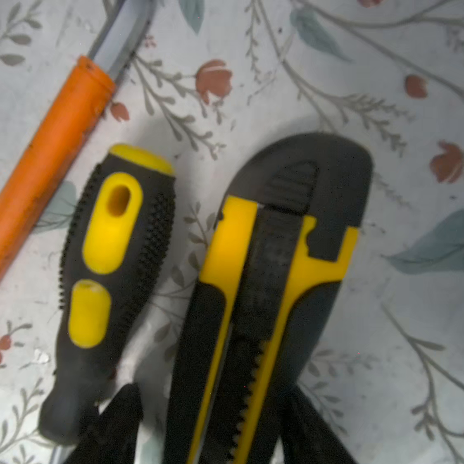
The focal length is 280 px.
**gripper has to go left to reach the knife at (274, 265)?**
no

**What is the lateral distance, with direction, from the gripper tips to the screwdriver at (111, 265)? I need it in cm.**
left: 2.3 cm

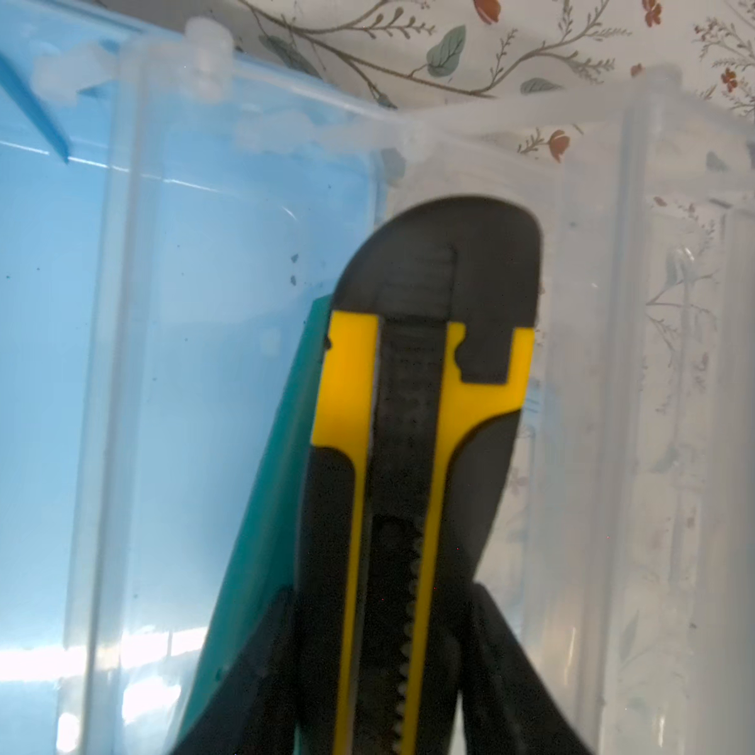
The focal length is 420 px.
**What is the lateral distance, with direction, from the gripper tips to the yellow-and-black utility knife at (421, 392)? I need it in cm.**
right: 0.7 cm

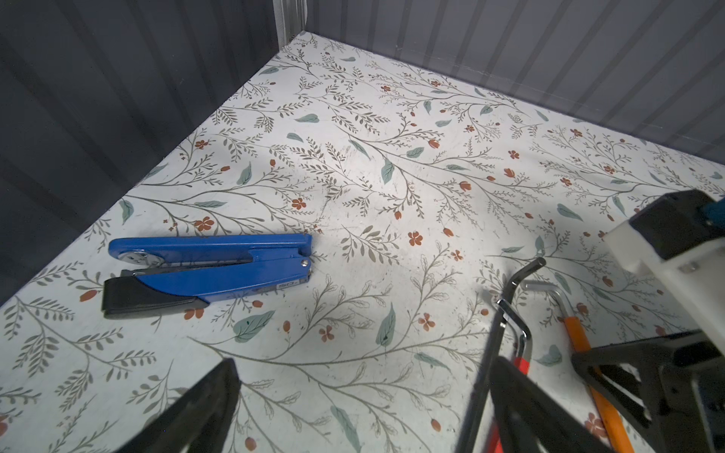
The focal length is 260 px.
**What is the lateral distance, with direction, from the gripper tips to the blue stapler at (212, 270)? I need it in cm.**
left: 11.4 cm

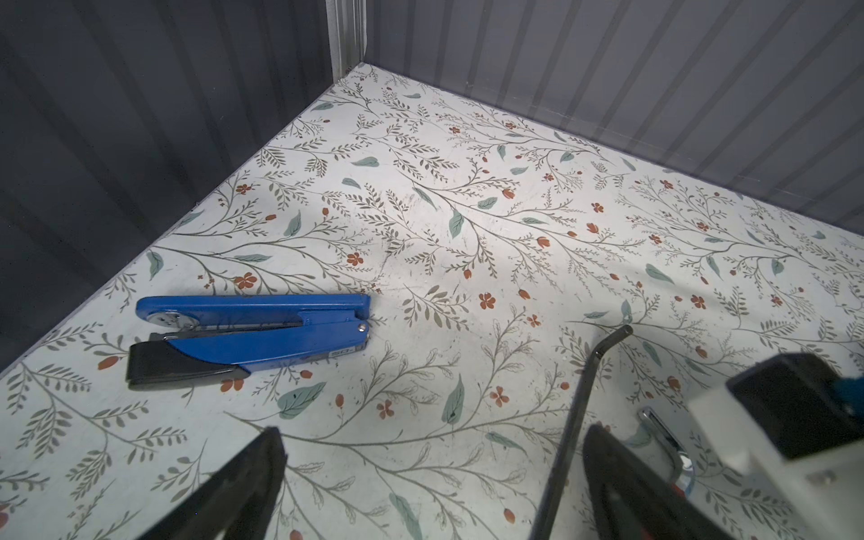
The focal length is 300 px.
**What is the lateral distance, with direction, from the gripper tips to the blue stapler at (252, 332)? I need it in cm.**
left: 12.0 cm

